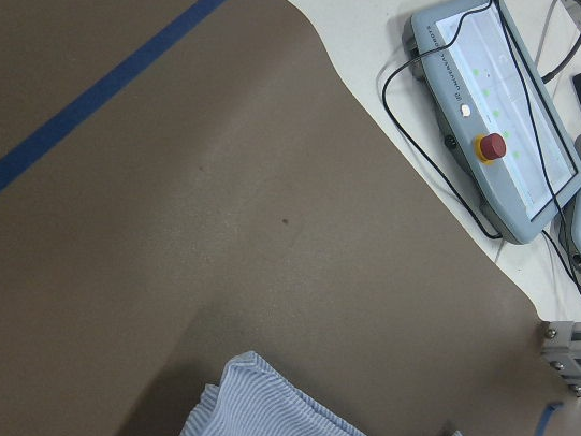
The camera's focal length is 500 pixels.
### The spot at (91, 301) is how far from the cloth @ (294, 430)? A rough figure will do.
0.12m.

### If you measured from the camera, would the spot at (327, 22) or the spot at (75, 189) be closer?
The spot at (75, 189).

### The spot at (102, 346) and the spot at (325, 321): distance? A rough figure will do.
0.13m.

